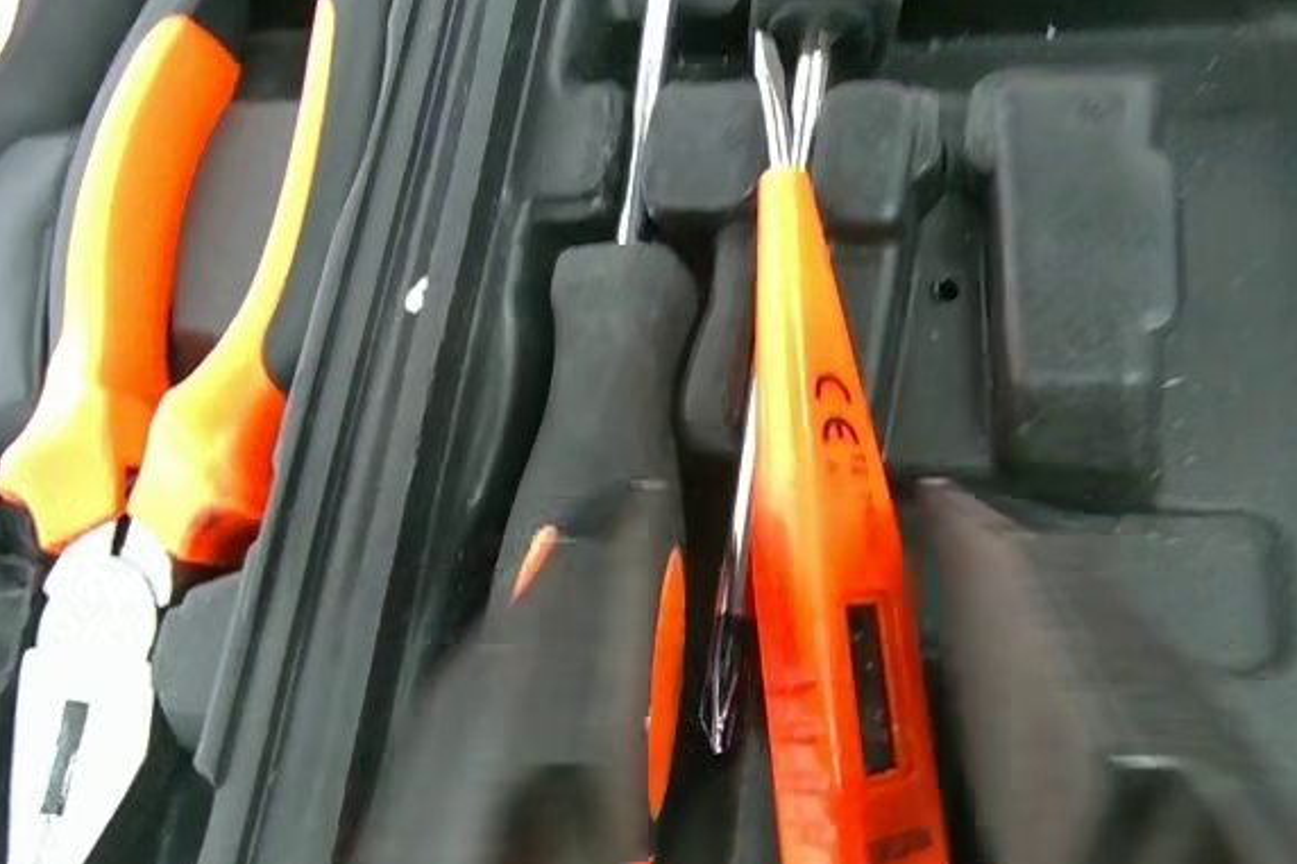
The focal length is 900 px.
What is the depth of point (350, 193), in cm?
12.0
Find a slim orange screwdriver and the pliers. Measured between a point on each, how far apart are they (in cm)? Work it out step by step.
Slim orange screwdriver: pixel (853, 774), depth ≈ 8.7 cm
Pliers: pixel (139, 475), depth ≈ 11.9 cm
Gap across the image ≈ 9.5 cm
Depth gap = 11.9 − 8.7 = 3.2 cm
Distance = √(gap across the image² + depth gap²) = √(9.5² + 3.2²) = 10.0 cm
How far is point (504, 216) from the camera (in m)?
0.120
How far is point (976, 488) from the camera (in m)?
0.106
